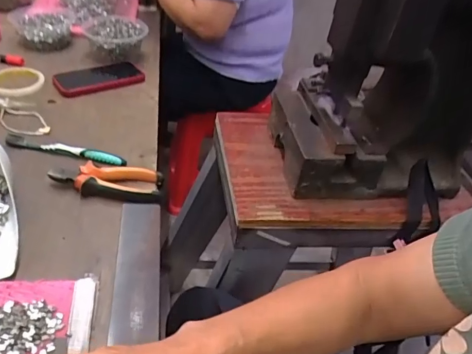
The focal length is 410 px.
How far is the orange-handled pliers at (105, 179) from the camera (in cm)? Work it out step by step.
Opposite edges: (47, 174), (160, 188)
Actual span across the line of sight ~ 15.7 cm
Span in pixels = sqrt((160 - 47)**2 + (188 - 174)**2) = 114 px
Distance from the camera = focal length * actual span / span in pixels = 410 * 15.7 / 114 = 56.5 cm
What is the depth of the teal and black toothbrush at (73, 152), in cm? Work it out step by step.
Opposite edges: (5, 138), (126, 162)
Actual span across the line of sight ~ 18.6 cm
Span in pixels = sqrt((126 - 5)**2 + (162 - 138)**2) = 123 px
Distance from the camera = focal length * actual span / span in pixels = 410 * 18.6 / 123 = 62.0 cm
